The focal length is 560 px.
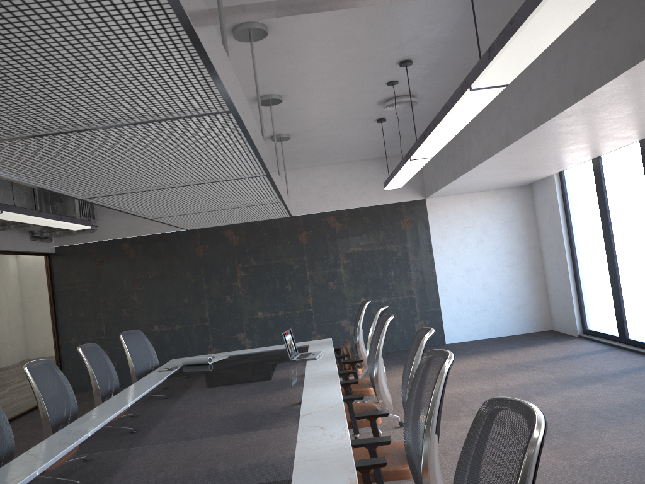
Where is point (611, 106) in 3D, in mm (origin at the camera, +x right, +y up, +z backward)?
(2245, 1048, -4334)

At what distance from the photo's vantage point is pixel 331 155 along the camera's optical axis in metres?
9.01

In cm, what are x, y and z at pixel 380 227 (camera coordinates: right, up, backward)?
(101, 26, -972)

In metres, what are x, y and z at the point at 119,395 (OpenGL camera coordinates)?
(-1.71, -1.29, -4.71)

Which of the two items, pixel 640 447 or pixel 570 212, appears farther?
pixel 570 212

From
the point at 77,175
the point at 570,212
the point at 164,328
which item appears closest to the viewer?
the point at 77,175

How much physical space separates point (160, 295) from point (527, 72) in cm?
706

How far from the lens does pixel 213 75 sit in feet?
6.20

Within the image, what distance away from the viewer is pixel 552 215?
29.8ft

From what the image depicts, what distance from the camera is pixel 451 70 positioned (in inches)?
217

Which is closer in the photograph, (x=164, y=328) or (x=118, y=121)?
(x=118, y=121)

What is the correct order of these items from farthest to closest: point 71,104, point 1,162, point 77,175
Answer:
point 77,175 → point 1,162 → point 71,104

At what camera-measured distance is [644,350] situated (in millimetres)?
6992

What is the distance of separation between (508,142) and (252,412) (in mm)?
3628

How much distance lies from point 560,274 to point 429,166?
2737mm

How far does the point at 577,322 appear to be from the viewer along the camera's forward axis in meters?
8.70

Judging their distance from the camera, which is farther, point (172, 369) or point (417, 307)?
point (417, 307)

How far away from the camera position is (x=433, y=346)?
9525 mm

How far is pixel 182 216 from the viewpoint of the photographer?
586 cm

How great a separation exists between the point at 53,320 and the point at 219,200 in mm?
6061

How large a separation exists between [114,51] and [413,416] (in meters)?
1.88

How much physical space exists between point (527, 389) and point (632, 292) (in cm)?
233

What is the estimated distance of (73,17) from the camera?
1422mm
